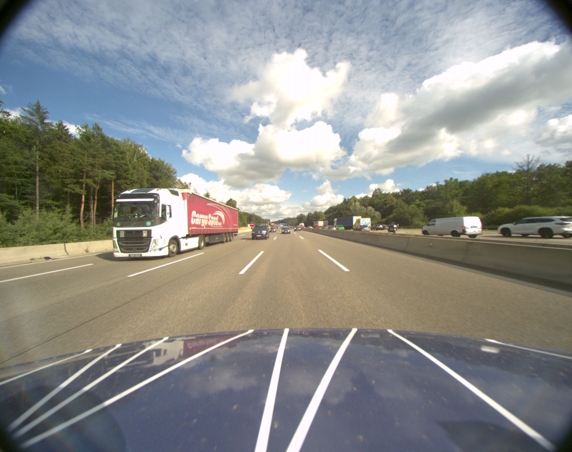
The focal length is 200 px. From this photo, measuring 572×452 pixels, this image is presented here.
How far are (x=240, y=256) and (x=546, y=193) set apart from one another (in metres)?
59.6

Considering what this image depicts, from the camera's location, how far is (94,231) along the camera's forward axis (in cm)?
3335

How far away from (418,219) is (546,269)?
59321 mm

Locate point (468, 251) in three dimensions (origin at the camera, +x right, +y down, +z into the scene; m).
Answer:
(6.33, 0.79, 7.01)

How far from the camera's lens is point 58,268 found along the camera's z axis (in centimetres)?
949

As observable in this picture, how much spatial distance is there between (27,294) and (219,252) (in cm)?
859

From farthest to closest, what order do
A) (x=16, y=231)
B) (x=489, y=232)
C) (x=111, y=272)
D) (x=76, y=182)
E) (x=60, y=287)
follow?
1. (x=76, y=182)
2. (x=16, y=231)
3. (x=489, y=232)
4. (x=111, y=272)
5. (x=60, y=287)

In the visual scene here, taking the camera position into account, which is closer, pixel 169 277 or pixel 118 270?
pixel 169 277

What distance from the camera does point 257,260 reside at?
9899 mm

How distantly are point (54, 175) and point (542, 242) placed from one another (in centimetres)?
6260

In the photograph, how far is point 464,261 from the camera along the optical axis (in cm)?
700

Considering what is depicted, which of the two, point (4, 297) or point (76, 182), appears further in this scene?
point (76, 182)

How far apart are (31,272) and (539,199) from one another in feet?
226

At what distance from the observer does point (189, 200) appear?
1330 cm

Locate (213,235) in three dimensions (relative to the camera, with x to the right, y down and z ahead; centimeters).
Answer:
(-687, 65, 1875)

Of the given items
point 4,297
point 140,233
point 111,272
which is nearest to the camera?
point 4,297

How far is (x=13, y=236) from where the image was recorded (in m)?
23.0

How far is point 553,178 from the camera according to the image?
138ft

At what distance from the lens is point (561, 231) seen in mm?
15035

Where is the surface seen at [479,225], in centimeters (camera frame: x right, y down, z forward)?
(1612, -21, 1681)

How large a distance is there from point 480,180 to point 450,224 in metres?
50.9

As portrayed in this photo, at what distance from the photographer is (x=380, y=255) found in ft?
33.7

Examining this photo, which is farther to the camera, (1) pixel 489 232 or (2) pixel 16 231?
(2) pixel 16 231
